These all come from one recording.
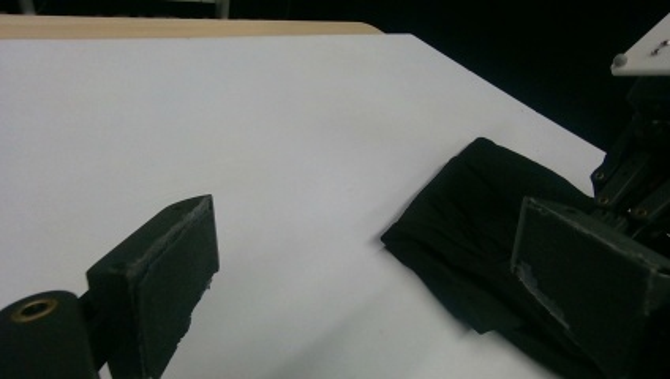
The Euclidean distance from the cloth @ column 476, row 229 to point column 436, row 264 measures sixty-two millimetres.
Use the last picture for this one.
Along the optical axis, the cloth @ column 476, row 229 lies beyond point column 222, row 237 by fifty-five millimetres.
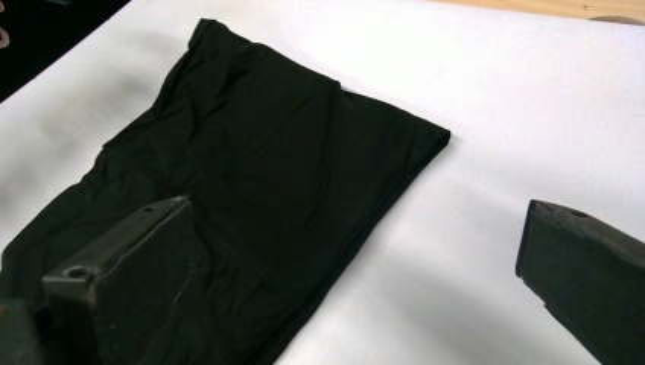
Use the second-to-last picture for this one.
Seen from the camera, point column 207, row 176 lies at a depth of two hundred twenty millimetres.
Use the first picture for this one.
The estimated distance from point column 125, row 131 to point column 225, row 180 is seventy-six millimetres.
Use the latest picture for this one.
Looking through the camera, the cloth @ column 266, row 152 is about two hundred twenty millimetres away.
